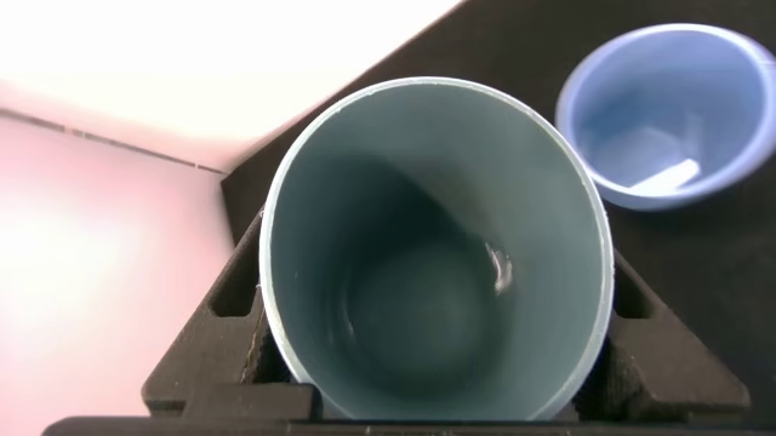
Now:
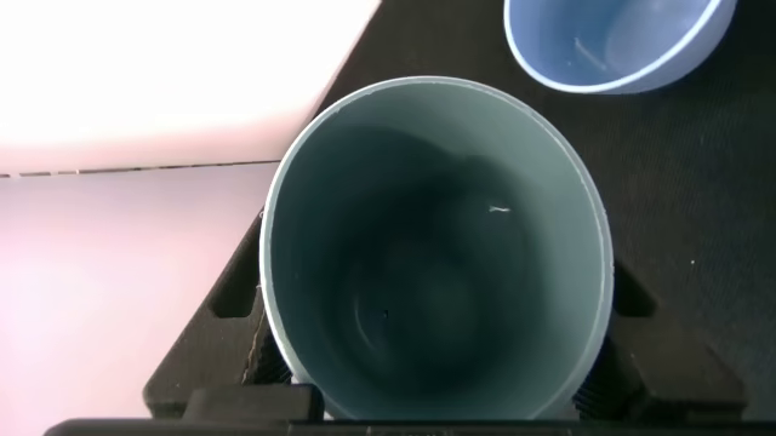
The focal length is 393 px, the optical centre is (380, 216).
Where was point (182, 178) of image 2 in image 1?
[100, 153]
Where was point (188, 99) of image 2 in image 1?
[152, 69]
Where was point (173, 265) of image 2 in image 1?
[55, 252]
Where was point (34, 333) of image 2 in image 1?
out of view
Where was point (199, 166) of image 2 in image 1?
[124, 146]
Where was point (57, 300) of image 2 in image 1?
out of view
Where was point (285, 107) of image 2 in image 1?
[252, 116]
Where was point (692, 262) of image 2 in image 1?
hidden
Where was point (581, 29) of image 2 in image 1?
[590, 136]
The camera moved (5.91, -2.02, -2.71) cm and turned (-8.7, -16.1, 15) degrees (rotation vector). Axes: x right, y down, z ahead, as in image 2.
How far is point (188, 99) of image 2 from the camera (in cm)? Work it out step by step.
Same point in image 1: (152, 69)
Lens distortion: small
Corrected for the turn = (152, 69) rotated by (8.7, 16.1, -15) degrees = (239, 68)
Disparity in x = 239 - 188 = 51 px
Pixels from centre = 239 - 380 = -141 px
Depth = (focal length * move right - pixels from centre * move ahead) / disparity = (393 * 5.91 - (-141) * (-2.71)) / 51 = (2322.63 - 382.11) / 51 = 1940.52 / 51 = 38.0 cm
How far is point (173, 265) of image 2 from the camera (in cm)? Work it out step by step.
Same point in image 1: (55, 252)
Lens distortion: small
Corrected for the turn = (55, 252) rotated by (8.7, 16.1, -15) degrees = (220, 248)
Disparity in x = 220 - 173 = 47 px
Pixels from centre = 220 - 380 = -160 px
Depth = (focal length * move right - pixels from centre * move ahead) / disparity = (393 * 5.91 - (-160) * (-2.71)) / 47 = (2322.63 - 433.6) / 47 = 1889.03 / 47 = 40.2 cm
